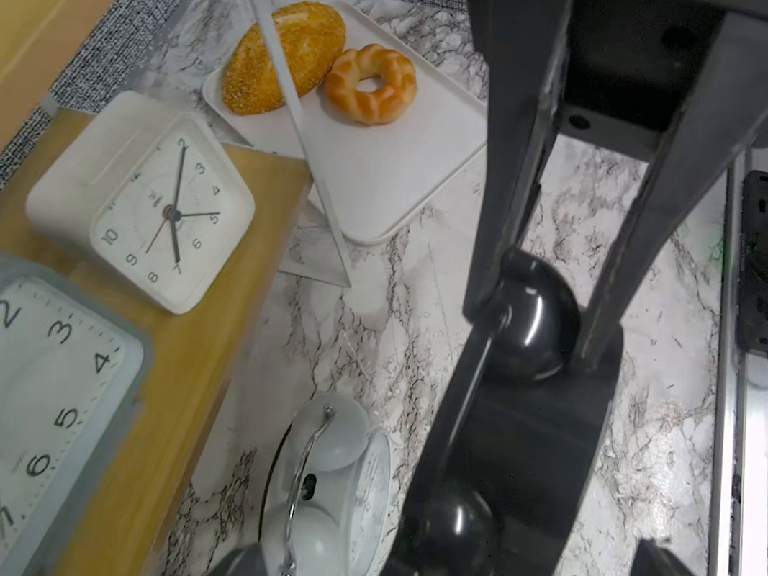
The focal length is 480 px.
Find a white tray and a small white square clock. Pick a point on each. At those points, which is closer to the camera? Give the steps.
White tray: pixel (389, 165), depth: about 52.4 cm
Small white square clock: pixel (144, 197), depth: about 24.0 cm
Compare the depths: 24.0 < 52.4
Answer: small white square clock
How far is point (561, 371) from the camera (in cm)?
12.2
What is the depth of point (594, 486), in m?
0.401
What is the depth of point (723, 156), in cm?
10.6
